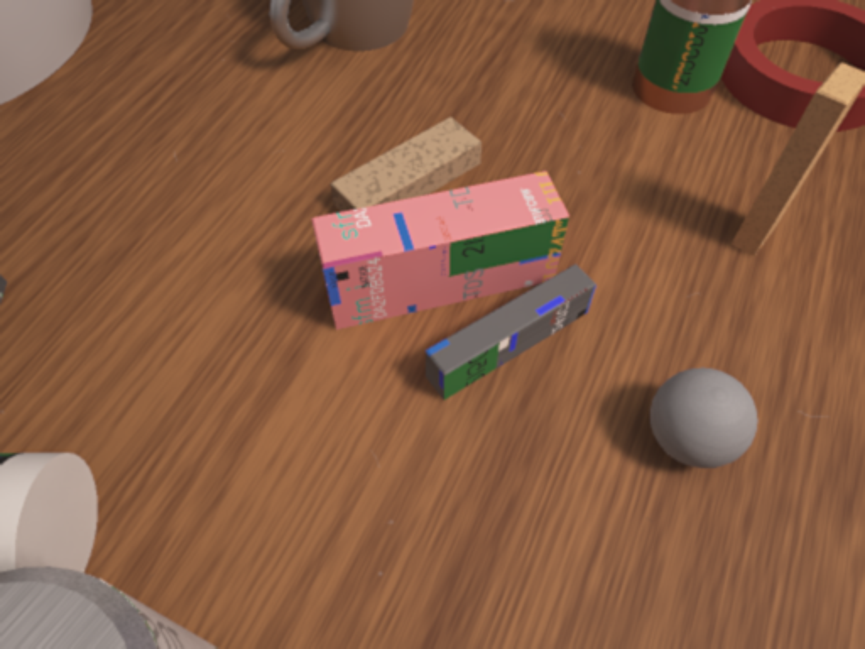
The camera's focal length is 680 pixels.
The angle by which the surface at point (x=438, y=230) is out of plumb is 90 degrees.
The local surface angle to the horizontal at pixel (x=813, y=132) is 90 degrees.
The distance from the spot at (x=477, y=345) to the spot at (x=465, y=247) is 43 mm.
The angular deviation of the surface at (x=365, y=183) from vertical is 90 degrees.
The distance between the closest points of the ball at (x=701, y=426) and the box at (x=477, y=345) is 53 mm.
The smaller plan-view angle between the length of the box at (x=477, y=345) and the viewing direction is 56 degrees.
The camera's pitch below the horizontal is 57 degrees.
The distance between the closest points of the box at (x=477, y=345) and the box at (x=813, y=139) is 90 mm.
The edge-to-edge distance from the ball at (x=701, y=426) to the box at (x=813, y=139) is 92 mm.
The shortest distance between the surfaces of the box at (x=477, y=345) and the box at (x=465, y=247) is 10 mm.
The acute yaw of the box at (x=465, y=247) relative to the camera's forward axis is 75 degrees.
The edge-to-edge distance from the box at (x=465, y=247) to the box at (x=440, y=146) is 26 mm.
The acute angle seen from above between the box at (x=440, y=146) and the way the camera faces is 51 degrees.
